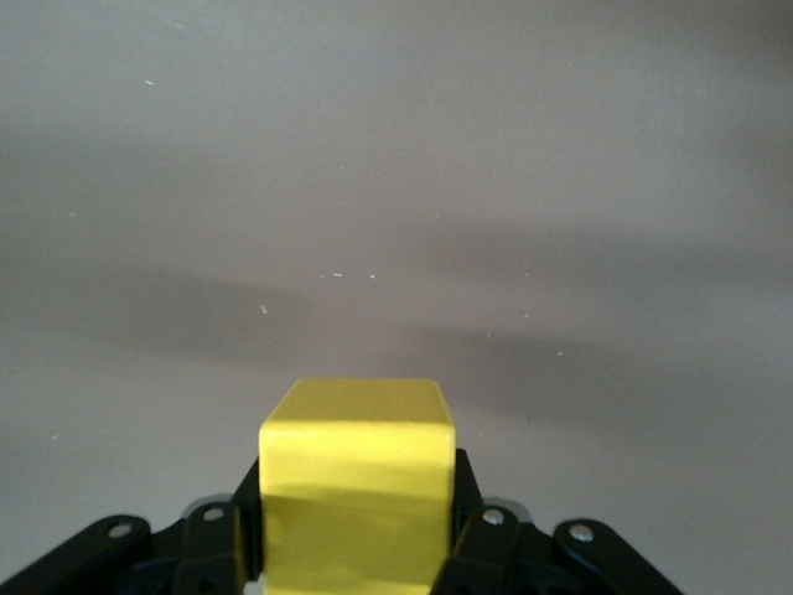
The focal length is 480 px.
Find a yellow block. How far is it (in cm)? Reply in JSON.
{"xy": [356, 451], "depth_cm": 12.3}
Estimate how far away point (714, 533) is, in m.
0.354
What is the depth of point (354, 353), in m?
0.315
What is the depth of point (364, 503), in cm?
12.4
